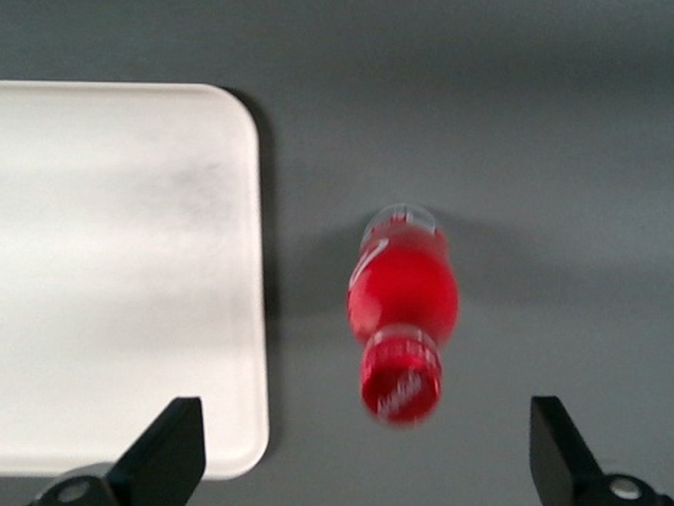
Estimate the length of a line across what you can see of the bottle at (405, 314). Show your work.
Actual size ≈ 4.6 cm
Endpoints: (347, 314), (455, 314)
Size in pixels = 455 - 347 = 108 px
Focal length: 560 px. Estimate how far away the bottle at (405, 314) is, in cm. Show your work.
Depth = focal length × actual size / size in pixels = 560 × 4.6 / 108 = 23.9 cm
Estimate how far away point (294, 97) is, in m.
0.335
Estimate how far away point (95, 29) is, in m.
0.325
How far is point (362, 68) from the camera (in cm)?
33.2
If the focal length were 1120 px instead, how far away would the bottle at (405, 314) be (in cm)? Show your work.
Depth = focal length × actual size / size in pixels = 1120 × 4.6 / 108 = 47.7 cm
